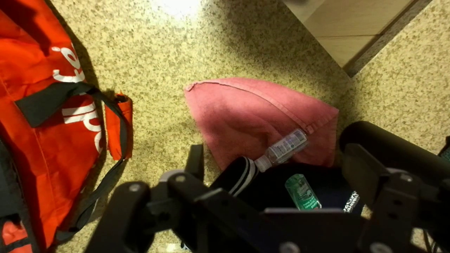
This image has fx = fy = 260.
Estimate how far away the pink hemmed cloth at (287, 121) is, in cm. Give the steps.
Actual span ≈ 24.6 cm
Endpoints: (197, 125), (337, 120)
Apparent span = √((337 − 197)² + (125 − 120)²) = 140 px
Depth = focal length × actual span ÷ apparent span = 260 × 24.6 ÷ 140 = 45.7 cm
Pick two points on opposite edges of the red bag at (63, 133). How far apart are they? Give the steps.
Actual span ≈ 30.8 cm
Endpoints: (63, 30), (63, 239)
Apparent span = 239 − 30 = 209 px
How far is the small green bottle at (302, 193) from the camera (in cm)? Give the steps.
Actual span ≈ 3.8 cm
Endpoints: (293, 200), (311, 188)
Apparent span = √((311 − 293)² + (200 − 188)²) = 22 px
Depth = focal length × actual span ÷ apparent span = 260 × 3.8 ÷ 22 = 44.9 cm
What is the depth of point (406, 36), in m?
0.428
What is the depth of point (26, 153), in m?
0.306
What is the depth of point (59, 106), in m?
0.320
